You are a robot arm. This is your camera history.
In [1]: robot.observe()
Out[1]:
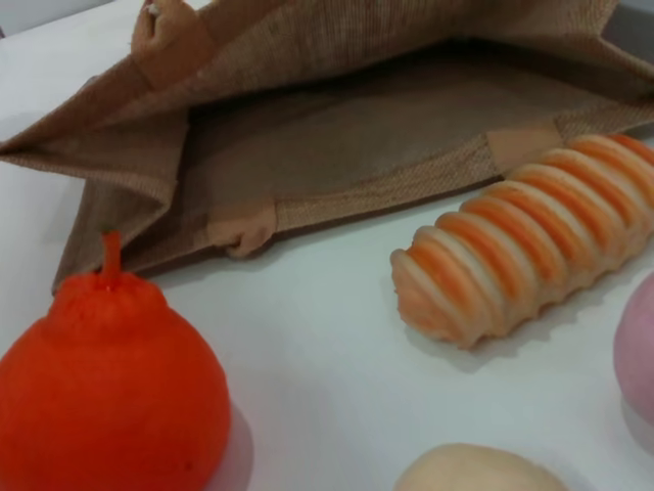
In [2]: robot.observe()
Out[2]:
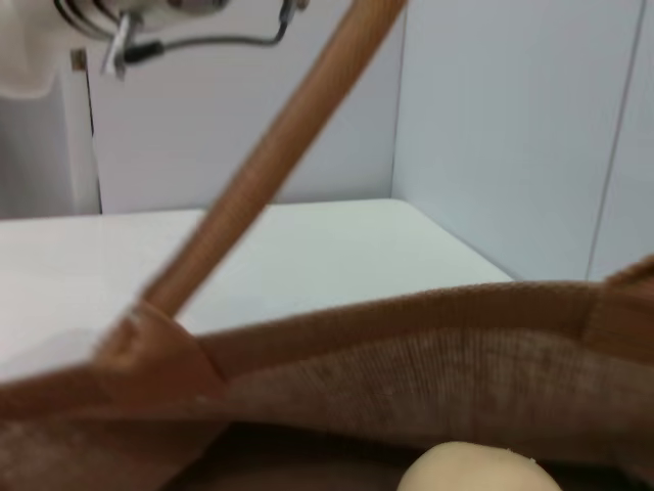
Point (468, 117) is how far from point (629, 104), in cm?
22.1 centimeters.

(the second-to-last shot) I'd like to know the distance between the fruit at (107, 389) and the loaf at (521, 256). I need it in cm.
15.8 centimeters.

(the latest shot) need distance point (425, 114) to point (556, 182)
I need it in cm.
24.9 centimeters.

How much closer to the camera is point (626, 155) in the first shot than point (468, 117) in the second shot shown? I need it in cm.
40.0 centimeters.

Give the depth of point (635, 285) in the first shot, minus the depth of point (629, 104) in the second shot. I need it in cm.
-20.6 centimeters.

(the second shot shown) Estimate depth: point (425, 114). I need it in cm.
76.5 centimeters.

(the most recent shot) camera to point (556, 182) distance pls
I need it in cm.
55.7 centimeters.

